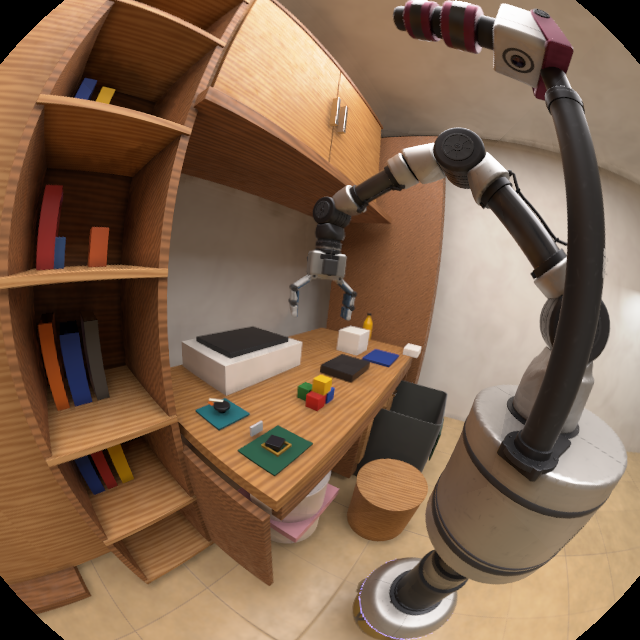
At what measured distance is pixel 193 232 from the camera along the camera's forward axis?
125.7 cm

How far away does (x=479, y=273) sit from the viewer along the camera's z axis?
197.2 centimetres

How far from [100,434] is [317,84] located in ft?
5.523

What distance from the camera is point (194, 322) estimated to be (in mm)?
1402

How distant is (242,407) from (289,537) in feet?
2.139

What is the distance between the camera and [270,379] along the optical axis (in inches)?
43.04

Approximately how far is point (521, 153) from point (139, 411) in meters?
3.372

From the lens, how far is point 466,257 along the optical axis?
2020 mm

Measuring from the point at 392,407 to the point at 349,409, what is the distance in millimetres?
1038

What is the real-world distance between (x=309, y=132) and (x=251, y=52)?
487mm

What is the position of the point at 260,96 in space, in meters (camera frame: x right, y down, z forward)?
(-0.225, -0.845, 0.642)

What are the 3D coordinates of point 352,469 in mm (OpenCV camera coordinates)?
(206, 948, 1360)

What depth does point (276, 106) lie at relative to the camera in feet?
2.366

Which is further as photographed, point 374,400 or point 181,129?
point 374,400

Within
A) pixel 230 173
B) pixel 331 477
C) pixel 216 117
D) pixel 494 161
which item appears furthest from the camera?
pixel 331 477

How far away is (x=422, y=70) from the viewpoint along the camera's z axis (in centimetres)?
104.1

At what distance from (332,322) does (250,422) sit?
1.566m

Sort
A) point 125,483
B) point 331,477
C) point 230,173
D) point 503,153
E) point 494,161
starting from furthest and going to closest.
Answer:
1. point 503,153
2. point 331,477
3. point 230,173
4. point 125,483
5. point 494,161

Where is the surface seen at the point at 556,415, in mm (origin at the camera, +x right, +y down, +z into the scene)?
(261, 106, 168)

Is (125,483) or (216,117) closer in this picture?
(216,117)

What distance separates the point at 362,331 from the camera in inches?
64.19

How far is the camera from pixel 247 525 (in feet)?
1.697

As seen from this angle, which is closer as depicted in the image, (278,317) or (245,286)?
(245,286)
